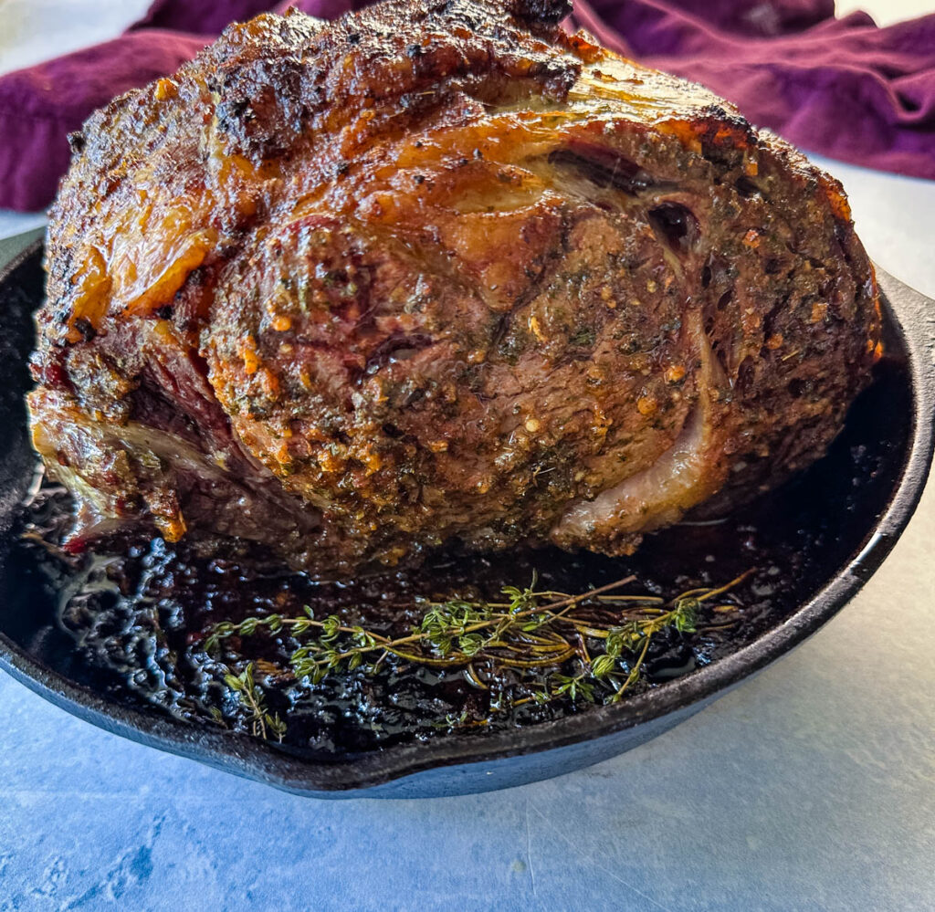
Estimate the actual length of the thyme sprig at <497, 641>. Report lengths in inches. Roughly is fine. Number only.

6

